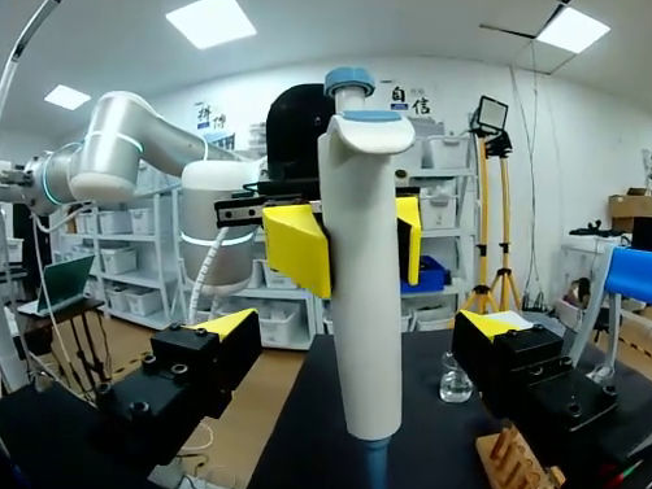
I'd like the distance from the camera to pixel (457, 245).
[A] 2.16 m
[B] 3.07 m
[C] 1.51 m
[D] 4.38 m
A
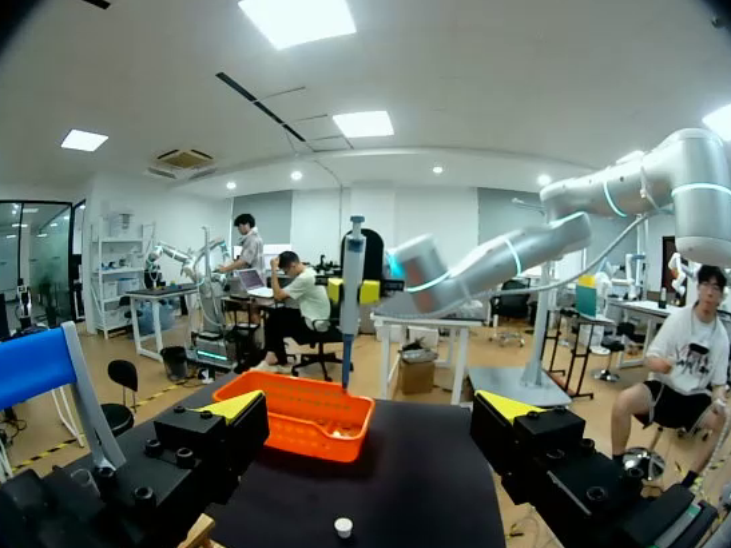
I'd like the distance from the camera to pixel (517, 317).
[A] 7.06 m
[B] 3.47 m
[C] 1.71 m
B
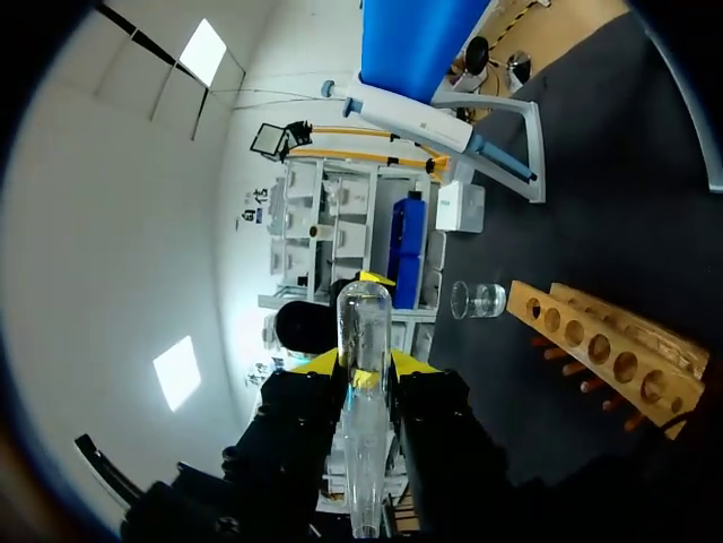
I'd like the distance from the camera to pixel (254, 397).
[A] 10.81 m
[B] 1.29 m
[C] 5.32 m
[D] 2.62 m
D
